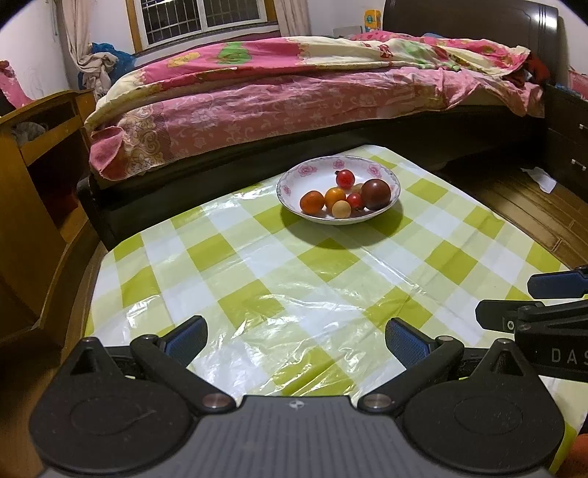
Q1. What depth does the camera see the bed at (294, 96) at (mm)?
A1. 438

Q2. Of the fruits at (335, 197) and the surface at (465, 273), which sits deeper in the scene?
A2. fruits at (335, 197)

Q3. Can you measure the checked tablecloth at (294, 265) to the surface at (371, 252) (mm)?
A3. 95

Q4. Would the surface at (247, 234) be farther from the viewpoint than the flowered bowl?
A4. no

